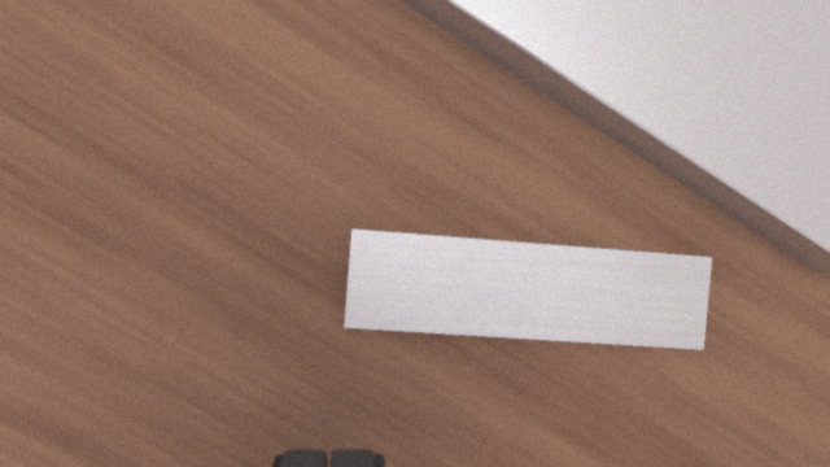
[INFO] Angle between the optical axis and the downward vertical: 6 deg
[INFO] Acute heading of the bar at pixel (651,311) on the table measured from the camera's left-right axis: 5 deg
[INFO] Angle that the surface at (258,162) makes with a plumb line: 90 deg
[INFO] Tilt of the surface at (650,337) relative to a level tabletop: 0 deg
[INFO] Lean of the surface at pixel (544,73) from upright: 0 deg
